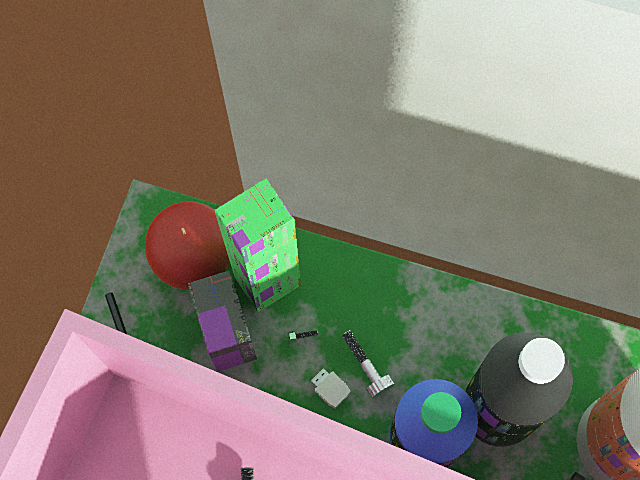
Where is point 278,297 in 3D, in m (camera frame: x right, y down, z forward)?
(-0.037, 0.052, 1.010)

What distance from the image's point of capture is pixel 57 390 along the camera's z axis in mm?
855

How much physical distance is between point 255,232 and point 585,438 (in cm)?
33.7

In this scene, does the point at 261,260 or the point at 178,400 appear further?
the point at 178,400

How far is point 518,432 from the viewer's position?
2.921ft

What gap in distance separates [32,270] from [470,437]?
100.3 cm

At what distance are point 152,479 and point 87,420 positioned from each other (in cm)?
7.6

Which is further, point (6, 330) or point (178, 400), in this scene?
point (6, 330)

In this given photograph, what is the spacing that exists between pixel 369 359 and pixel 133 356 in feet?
0.789

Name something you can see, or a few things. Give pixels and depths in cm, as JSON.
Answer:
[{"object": "plug", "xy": [330, 388], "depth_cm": 98.1}, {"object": "bottle", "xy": [519, 387], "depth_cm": 81.1}]

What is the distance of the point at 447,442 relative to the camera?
0.870 metres

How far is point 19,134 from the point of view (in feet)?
5.832

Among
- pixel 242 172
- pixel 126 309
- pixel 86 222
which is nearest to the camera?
pixel 126 309

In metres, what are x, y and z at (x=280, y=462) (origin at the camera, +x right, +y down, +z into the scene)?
(-0.034, 0.192, 0.970)

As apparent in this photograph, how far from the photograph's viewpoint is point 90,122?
5.849ft

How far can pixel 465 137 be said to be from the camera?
126.8cm

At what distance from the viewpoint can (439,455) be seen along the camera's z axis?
877 mm

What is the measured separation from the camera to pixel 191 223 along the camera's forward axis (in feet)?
3.166
